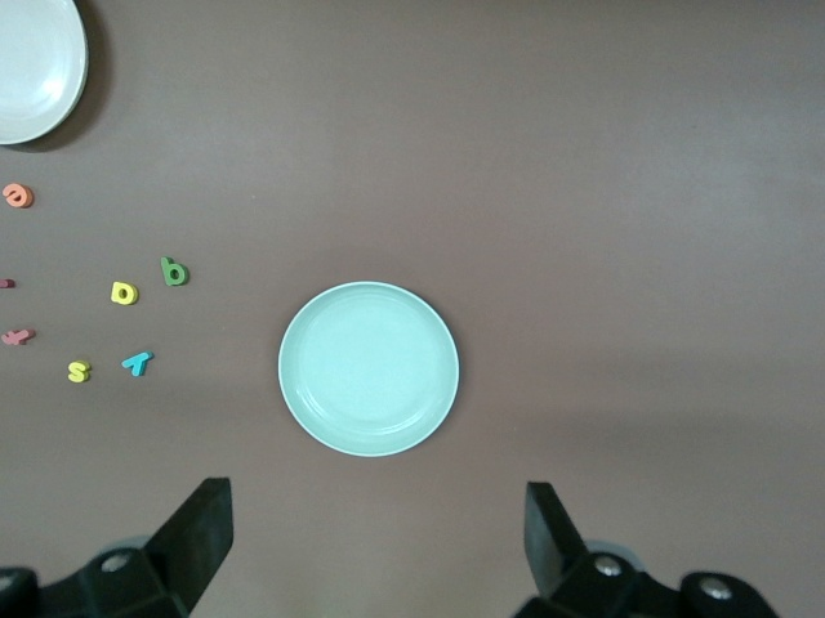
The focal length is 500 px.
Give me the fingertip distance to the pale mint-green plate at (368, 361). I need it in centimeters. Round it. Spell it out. forty-one centimetres
